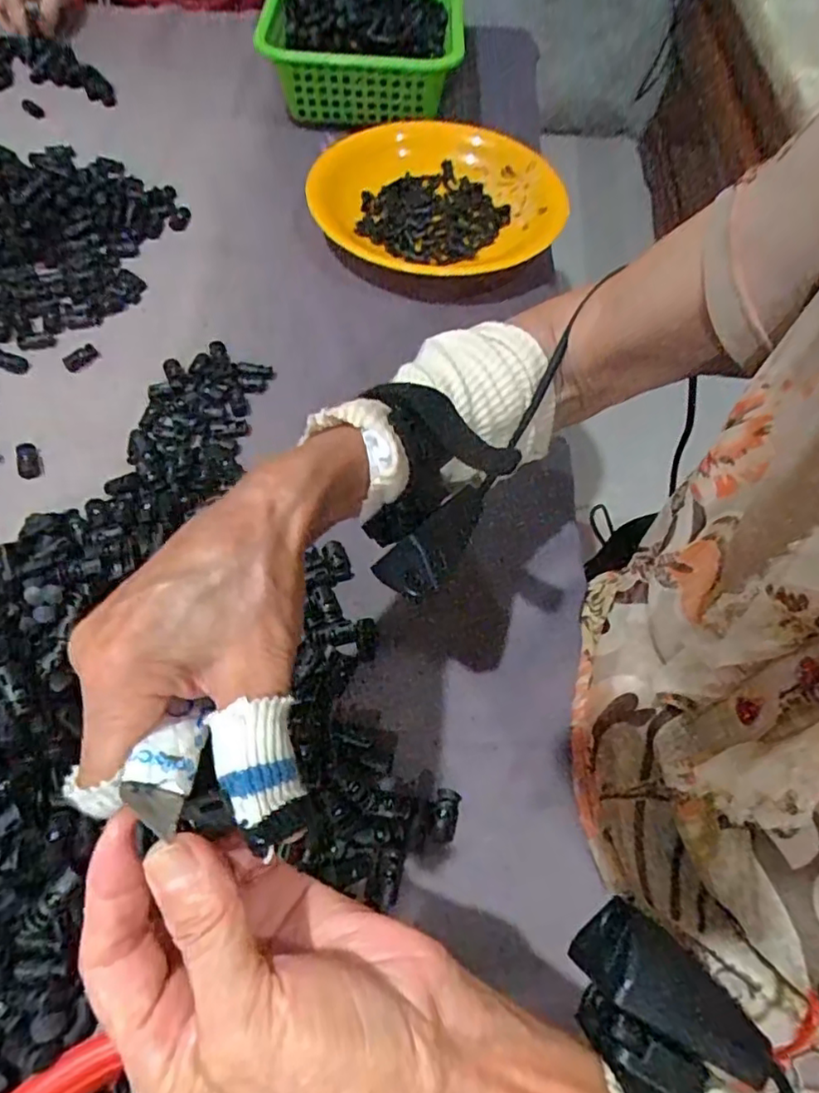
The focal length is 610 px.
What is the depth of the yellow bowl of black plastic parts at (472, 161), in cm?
59.1
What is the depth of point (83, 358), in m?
0.492
